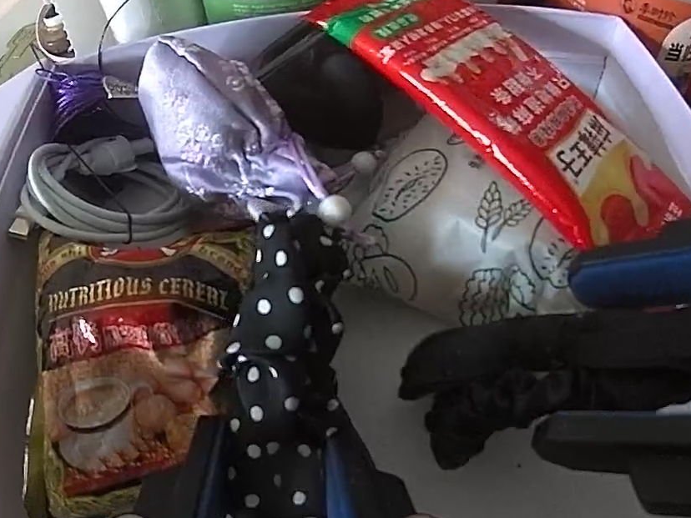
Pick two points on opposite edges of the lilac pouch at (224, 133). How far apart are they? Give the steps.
True size ≈ 3.7 cm
Endpoints: (169, 177), (271, 97)
Size in pixels = sqrt((271 - 169)^2 + (177 - 97)^2) = 130 px
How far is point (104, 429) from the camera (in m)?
0.120
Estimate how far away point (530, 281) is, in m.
0.119
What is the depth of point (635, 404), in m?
0.090
